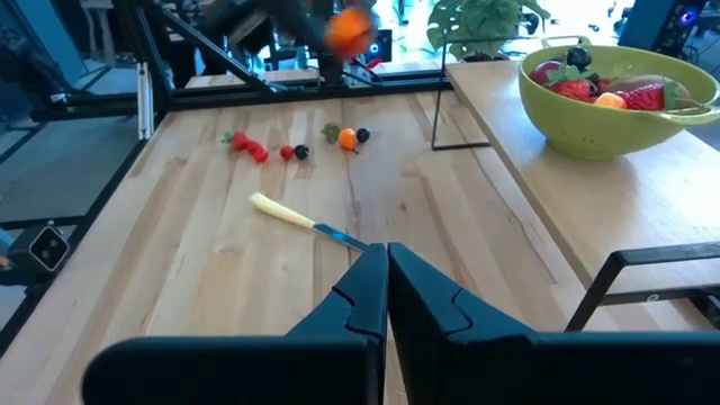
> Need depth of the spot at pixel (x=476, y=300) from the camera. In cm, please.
It's roughly 7.1cm from the lens.
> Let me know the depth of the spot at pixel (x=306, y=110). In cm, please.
Approximately 75.1cm.
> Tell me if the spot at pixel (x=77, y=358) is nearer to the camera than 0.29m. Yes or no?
no
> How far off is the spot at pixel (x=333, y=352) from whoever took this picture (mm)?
Depth: 34mm.
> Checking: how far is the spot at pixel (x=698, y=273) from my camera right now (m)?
0.231m from the camera.
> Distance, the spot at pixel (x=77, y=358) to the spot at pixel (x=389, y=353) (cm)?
It comes to 31.2cm.
